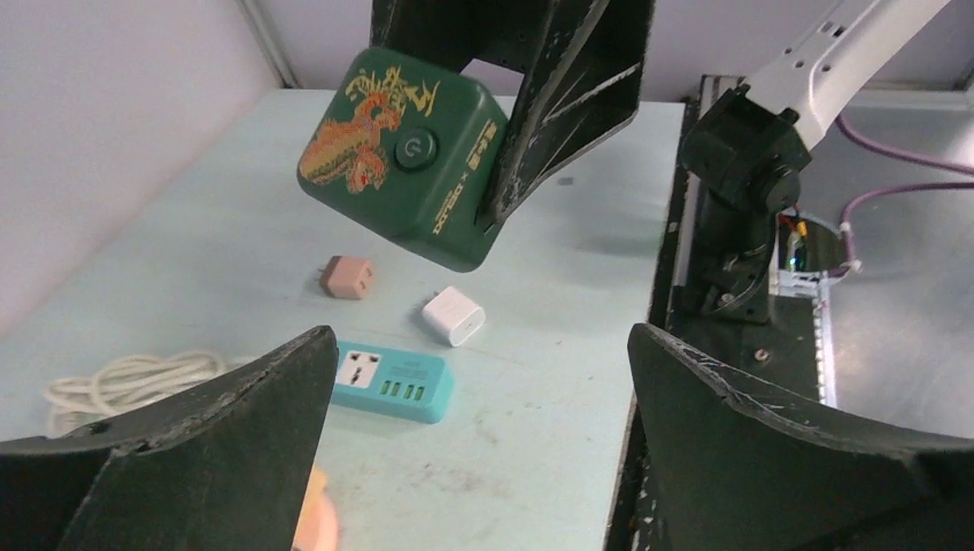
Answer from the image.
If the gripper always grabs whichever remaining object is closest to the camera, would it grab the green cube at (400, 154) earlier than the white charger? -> yes
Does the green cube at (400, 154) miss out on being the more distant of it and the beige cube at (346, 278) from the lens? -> yes
